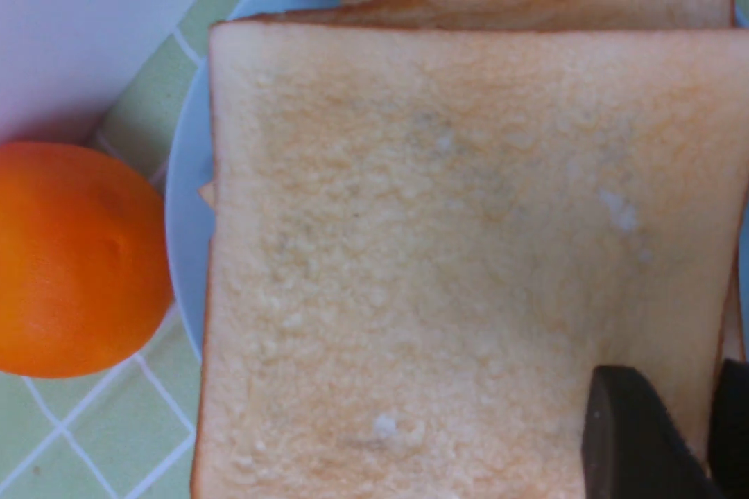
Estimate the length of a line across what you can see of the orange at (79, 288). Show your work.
Physical size ≈ 7.4 cm
Endpoints: (79, 147), (79, 376)
Size in pixels = 376 - 147 = 229 px
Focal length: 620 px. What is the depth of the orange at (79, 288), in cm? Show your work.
Distance = focal length · physical size / size in pixels = 620 · 7.4 / 229 = 20.0 cm
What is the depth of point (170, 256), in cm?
20.5
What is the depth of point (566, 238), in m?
0.117
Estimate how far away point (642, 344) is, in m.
0.115
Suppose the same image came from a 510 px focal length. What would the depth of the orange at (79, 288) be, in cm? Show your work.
Distance = focal length · physical size / size in pixels = 510 · 7.4 / 229 = 16.5 cm
